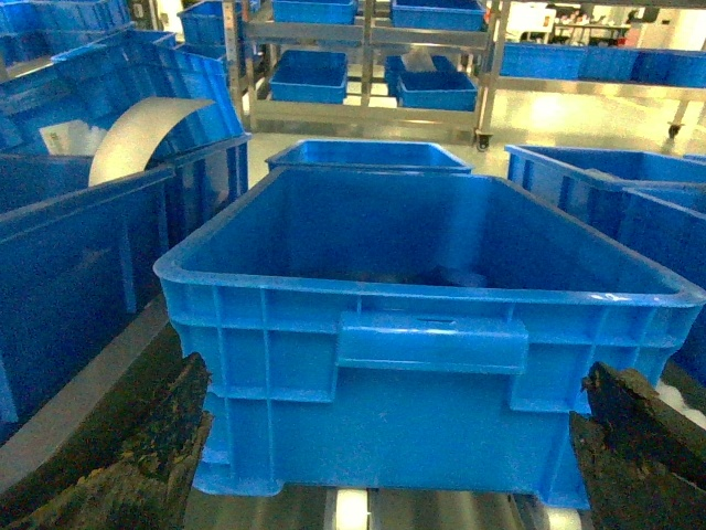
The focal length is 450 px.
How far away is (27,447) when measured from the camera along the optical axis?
0.312m

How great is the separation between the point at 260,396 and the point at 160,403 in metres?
0.190

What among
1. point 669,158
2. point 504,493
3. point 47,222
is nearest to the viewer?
point 504,493

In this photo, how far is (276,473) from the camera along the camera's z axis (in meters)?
0.290

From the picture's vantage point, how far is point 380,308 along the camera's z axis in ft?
0.782

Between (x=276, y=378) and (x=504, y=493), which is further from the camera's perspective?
(x=504, y=493)

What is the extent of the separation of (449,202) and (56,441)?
51.7 cm

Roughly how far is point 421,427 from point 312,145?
860mm

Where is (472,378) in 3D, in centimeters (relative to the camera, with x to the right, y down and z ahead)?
(6.4, 5.9, 26.0)

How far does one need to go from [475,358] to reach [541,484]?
126mm

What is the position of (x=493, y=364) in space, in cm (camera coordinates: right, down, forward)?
(7.0, 4.7, 24.0)

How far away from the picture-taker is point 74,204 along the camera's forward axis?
392mm

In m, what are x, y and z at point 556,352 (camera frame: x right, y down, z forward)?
(0.110, 0.043, 0.254)

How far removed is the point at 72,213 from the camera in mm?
391

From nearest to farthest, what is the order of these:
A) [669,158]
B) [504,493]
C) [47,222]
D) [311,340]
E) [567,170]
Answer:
[311,340]
[504,493]
[47,222]
[567,170]
[669,158]

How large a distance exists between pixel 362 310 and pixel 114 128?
0.502 meters

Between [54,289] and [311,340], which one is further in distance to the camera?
[54,289]

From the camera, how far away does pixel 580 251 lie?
0.377 meters

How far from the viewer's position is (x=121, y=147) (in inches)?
21.62

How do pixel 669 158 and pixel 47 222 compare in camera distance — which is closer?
pixel 47 222

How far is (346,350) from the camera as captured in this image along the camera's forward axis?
9.36 inches

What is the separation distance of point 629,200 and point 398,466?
0.487 meters

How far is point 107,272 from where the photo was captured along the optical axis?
461mm
